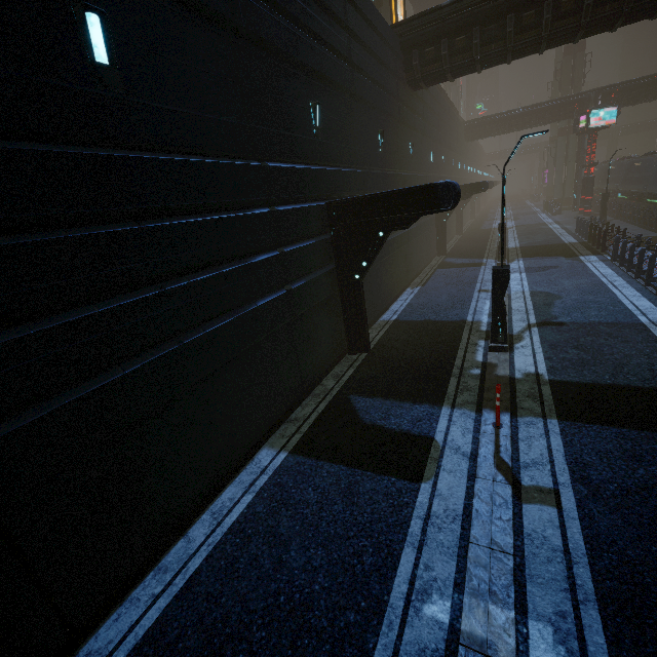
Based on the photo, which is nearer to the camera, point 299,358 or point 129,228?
point 129,228

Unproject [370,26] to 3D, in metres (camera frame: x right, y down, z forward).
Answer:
(1.61, -11.71, 12.72)

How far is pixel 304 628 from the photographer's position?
4.02 m

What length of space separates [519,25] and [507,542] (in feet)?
63.0

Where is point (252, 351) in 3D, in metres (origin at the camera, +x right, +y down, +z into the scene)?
(-1.69, 0.51, 7.25)

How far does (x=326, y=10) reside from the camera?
963cm

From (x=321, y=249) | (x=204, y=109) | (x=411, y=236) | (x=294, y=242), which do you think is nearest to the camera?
(x=204, y=109)

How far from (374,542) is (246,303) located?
195 inches

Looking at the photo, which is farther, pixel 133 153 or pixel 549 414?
pixel 549 414

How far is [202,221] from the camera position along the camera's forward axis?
573cm

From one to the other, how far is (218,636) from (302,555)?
1345mm

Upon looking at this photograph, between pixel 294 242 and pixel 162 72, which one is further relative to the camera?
pixel 294 242

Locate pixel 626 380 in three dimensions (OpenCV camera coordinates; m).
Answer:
(6.89, 1.20, 7.59)

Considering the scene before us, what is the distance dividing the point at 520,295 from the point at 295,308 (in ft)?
35.9

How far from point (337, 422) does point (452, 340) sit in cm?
545

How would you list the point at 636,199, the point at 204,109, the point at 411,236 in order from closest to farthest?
the point at 204,109, the point at 411,236, the point at 636,199

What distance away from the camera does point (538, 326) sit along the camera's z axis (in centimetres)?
1099

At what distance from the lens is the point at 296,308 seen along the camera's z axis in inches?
331

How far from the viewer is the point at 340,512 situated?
5.47 m

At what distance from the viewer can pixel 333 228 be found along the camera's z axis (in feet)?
32.0

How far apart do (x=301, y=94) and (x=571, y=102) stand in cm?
4186

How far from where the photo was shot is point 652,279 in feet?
41.7

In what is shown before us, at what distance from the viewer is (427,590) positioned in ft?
13.8
